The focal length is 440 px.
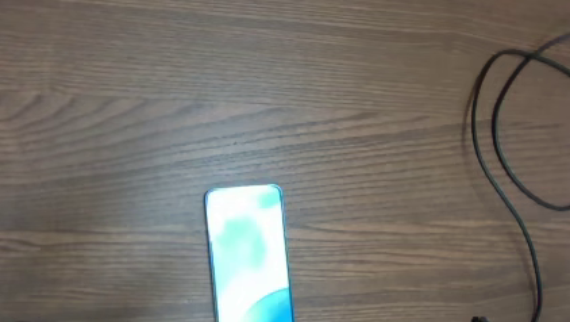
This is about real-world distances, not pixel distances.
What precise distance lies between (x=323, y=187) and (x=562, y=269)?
0.328 m

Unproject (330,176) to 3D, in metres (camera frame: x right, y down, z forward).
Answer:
(0.046, 0.017, 0.464)

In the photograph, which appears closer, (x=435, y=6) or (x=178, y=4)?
(x=178, y=4)

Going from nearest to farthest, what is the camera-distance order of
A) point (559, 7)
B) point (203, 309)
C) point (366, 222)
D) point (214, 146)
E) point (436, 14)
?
point (203, 309) < point (214, 146) < point (366, 222) < point (436, 14) < point (559, 7)

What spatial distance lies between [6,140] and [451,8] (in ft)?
1.648

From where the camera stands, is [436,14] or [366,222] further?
[436,14]

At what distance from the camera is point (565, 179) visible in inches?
22.29

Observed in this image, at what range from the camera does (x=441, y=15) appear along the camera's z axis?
541 millimetres

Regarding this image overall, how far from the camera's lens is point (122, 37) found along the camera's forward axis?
41.7cm

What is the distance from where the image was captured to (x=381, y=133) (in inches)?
19.32

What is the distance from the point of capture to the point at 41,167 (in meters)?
0.376

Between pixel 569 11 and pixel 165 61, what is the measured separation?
0.529 metres

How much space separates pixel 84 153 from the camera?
0.389 metres

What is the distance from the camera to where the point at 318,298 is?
1.442 feet

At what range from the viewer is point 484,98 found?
21.39 inches

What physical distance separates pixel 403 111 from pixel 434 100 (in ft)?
0.145

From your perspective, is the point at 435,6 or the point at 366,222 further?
the point at 435,6

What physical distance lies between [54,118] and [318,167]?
0.257 metres

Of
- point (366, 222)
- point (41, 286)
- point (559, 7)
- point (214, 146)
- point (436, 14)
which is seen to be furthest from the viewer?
point (559, 7)

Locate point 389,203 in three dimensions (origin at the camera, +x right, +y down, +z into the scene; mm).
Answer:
(113, 47, 481)

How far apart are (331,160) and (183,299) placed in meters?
0.205

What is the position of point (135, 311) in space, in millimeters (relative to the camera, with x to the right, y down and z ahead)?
(-136, 137, 382)

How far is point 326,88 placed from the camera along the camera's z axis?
47.7cm
